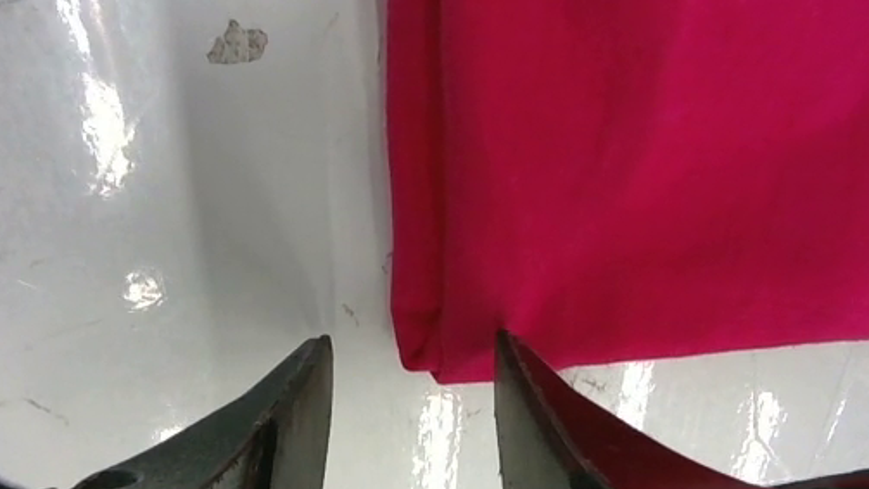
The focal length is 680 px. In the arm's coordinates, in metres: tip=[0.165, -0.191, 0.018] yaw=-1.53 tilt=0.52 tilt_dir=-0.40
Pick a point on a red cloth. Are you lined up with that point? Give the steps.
Red cloth: pixel (674, 66)
Spot straight below the gripper: (403, 338)
Error right in the picture ~ 0.052 m
Error up in the picture ~ 0.060 m
Picture right, in the arm's axes = (cos(yaw), sin(yaw)) = (cos(-1.53), sin(-1.53)) = (0.041, -0.999)
Picture up, in the arm's axes = (-sin(yaw), cos(yaw)) = (0.999, 0.041)
Move = error right * picture right + error up * picture up = 0.052 * (0.041, -0.999) + 0.060 * (0.999, 0.041) = (0.062, -0.049) m
New position = tip + move = (0.165, -0.191) + (0.062, -0.049) = (0.227, -0.240) m
Length of the move = sqrt(0.062**2 + (-0.049)**2) = 0.079 m
Lined up (within 0.02 m)? 0.079 >= 0.02, so no
